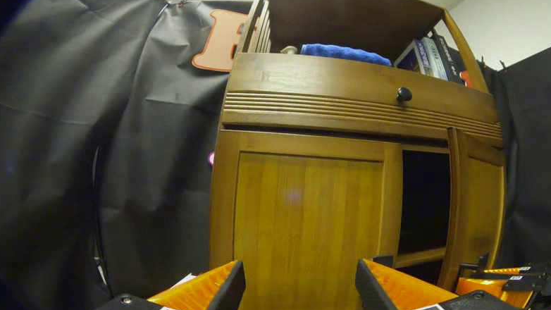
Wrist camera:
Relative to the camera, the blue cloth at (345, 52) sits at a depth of 34.7 cm.
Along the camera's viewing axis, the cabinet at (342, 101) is 29.9 cm out.
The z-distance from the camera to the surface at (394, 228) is 26.7 cm.
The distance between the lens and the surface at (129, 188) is 48.3 cm.
